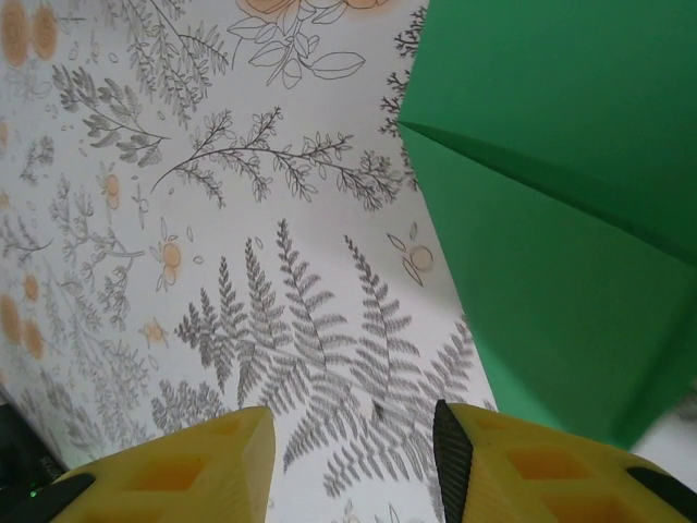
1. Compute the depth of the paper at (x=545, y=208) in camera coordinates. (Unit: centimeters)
About 10 cm.
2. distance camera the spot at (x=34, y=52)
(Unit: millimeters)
About 248 mm.
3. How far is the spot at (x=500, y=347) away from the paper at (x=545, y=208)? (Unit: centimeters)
About 4 cm.
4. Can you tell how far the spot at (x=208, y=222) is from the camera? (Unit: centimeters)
About 18 cm.
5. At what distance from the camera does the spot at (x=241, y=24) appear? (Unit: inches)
About 6 in.
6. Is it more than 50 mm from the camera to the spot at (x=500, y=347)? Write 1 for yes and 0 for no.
1
